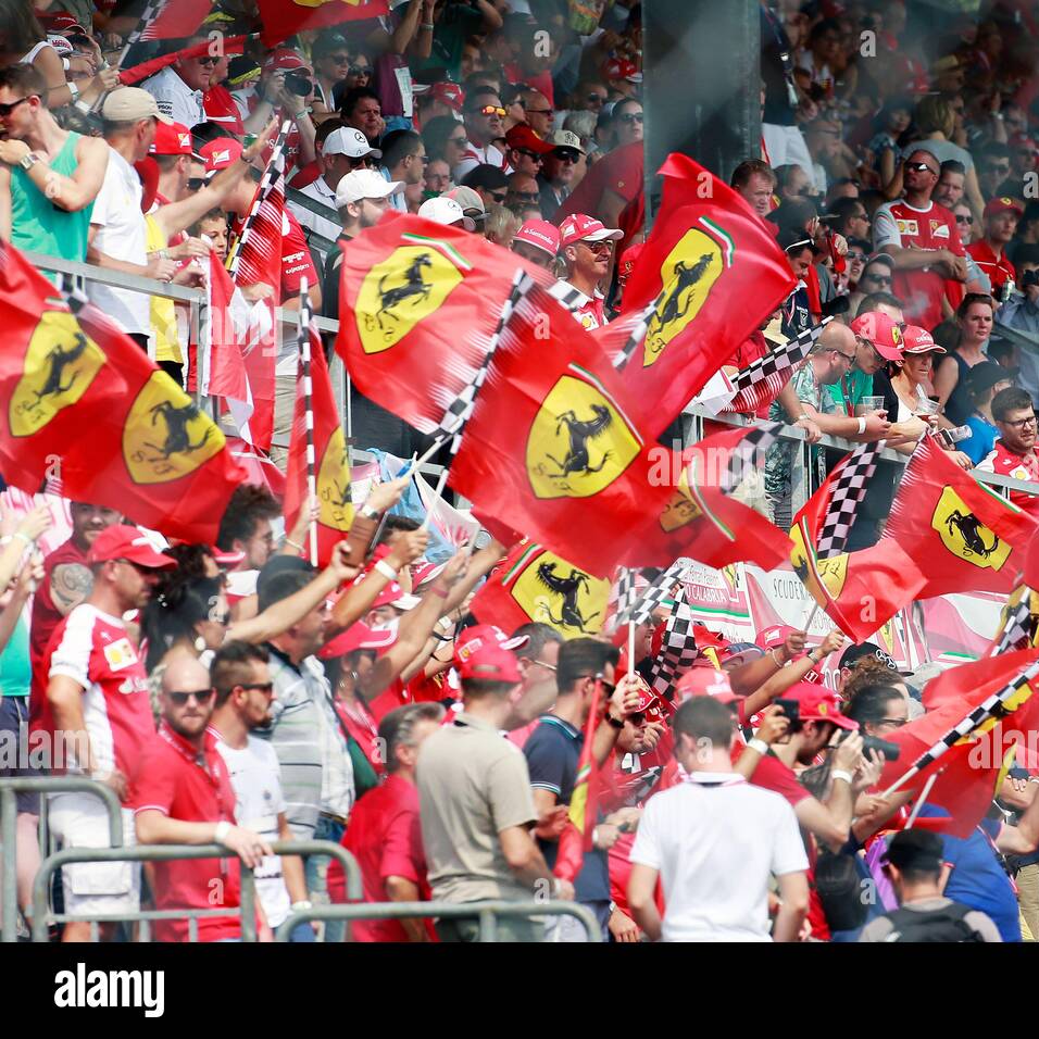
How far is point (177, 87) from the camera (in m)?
16.375
